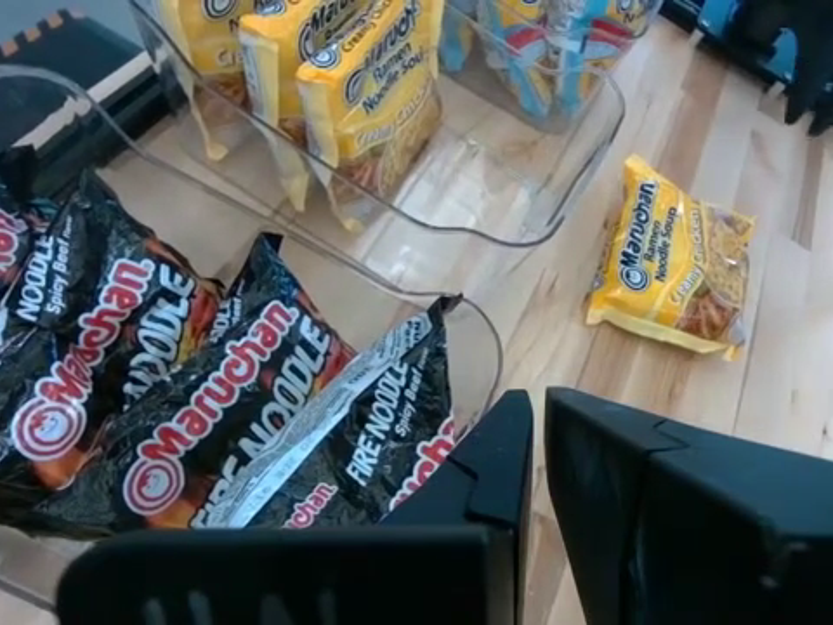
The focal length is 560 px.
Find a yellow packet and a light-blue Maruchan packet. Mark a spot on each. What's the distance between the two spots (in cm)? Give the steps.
Yellow packet: pixel (674, 269), depth ~ 41.3 cm
Light-blue Maruchan packet: pixel (516, 46), depth ~ 44.3 cm
Offset in the image plane ~ 21.3 cm
Depth offset = 44.3 - 41.3 = 3.0 cm
Total distance = sqrt(offset in the image plane**2 + depth offset**2) = sqrt(21.3**2 + 3.0**2) = 21.5 cm
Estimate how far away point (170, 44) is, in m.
0.301
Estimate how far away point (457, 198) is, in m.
0.421
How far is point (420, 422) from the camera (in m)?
0.213
